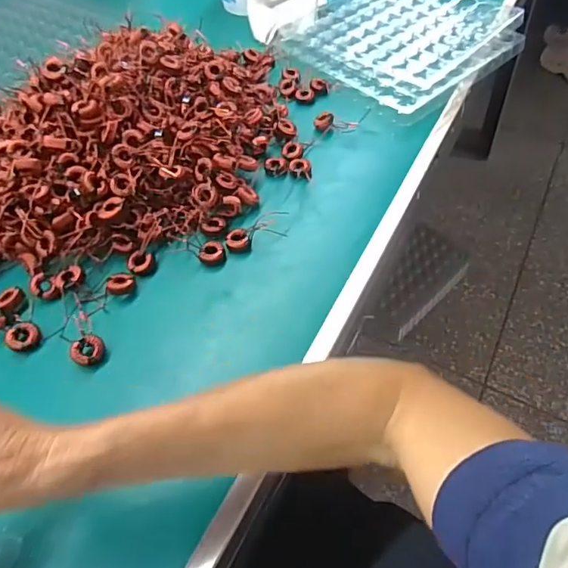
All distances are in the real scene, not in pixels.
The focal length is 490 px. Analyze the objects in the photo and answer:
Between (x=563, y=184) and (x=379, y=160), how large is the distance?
3.987ft

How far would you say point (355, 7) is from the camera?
0.785m

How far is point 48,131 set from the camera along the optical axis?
0.547 meters

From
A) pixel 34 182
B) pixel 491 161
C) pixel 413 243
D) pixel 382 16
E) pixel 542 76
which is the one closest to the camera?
pixel 34 182

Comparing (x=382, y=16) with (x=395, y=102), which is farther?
(x=382, y=16)

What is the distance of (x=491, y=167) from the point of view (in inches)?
61.05

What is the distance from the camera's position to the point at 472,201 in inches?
58.96

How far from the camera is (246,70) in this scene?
685mm

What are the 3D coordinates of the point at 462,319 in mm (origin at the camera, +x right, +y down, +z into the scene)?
(471, 93, 1254)

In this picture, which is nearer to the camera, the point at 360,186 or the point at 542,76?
the point at 360,186

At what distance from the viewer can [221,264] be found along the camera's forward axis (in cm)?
52.4

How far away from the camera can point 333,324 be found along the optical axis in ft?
1.541

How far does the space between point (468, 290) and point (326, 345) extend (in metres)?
0.954

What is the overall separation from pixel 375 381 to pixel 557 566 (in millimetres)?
149

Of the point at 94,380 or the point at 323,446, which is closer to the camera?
the point at 323,446

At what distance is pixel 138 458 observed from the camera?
31.6cm

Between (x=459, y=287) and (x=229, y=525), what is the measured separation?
3.518 feet

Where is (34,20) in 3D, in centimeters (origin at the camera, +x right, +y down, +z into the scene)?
(-44.5, -47.5, 88.4)

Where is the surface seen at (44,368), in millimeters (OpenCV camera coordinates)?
(-214, 74, 476)

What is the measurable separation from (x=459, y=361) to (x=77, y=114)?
0.990m

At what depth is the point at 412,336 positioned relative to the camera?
1221 mm

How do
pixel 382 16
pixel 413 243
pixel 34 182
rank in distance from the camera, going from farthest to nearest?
pixel 413 243, pixel 382 16, pixel 34 182

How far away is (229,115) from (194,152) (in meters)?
0.066
